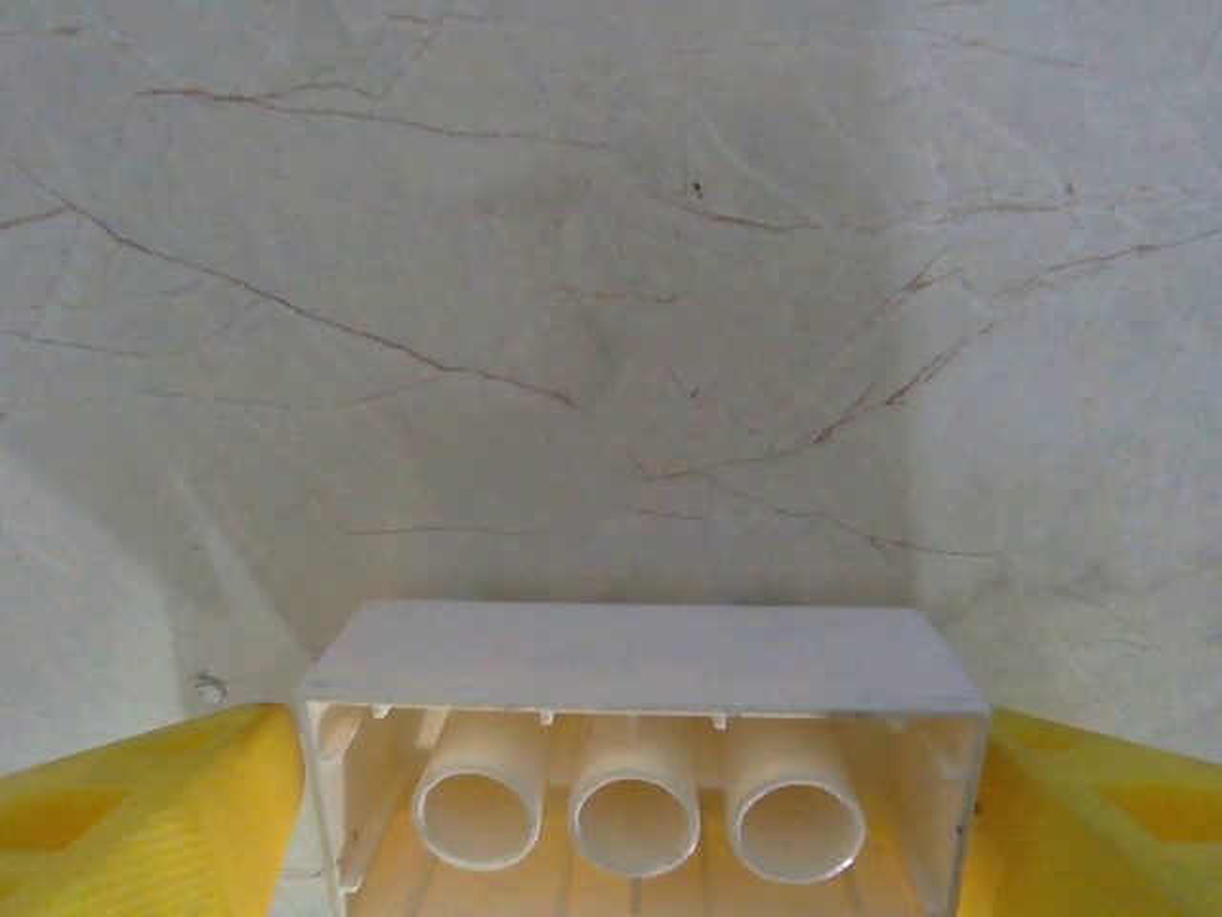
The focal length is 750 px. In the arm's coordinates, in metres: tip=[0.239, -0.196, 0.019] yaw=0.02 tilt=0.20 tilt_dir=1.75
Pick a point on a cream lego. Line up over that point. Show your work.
Cream lego: pixel (642, 660)
Going straight down, the gripper lands at: (606, 744)
Gap right in the picture ≈ 0.003 m
Gap up in the picture ≈ 0.019 m
Picture right, in the arm's axes = (cos(yaw), sin(yaw)) = (cos(0.02), sin(0.02)) = (1.000, 0.020)
Picture up, in the arm's axes = (-sin(yaw), cos(yaw)) = (-0.020, 1.000)
Move = gap right * picture right + gap up * picture up = 0.003 * (1.000, 0.020) + 0.019 * (-0.020, 1.000) = (0.003, 0.019) m
Target = tip + move = (0.239, -0.196) + (0.003, 0.019) = (0.242, -0.177) m
Distance to move = sqrt(0.003^2 + 0.019^2) = 0.019 m
Lined up to begin with (within 0.02 m)? 0.019 < 0.02, so yes
